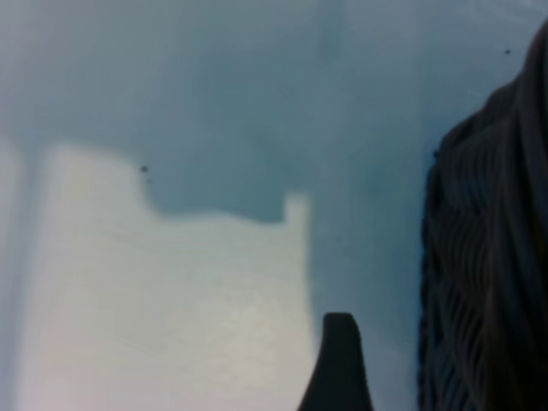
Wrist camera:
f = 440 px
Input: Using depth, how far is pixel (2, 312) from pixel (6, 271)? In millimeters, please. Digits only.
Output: 15
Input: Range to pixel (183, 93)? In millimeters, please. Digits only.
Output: 140
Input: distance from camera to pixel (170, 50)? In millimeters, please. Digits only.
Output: 137
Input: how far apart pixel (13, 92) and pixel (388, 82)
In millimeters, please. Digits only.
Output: 117
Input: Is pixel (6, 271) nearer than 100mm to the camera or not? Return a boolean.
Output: false
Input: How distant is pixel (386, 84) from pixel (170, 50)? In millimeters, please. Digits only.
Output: 69
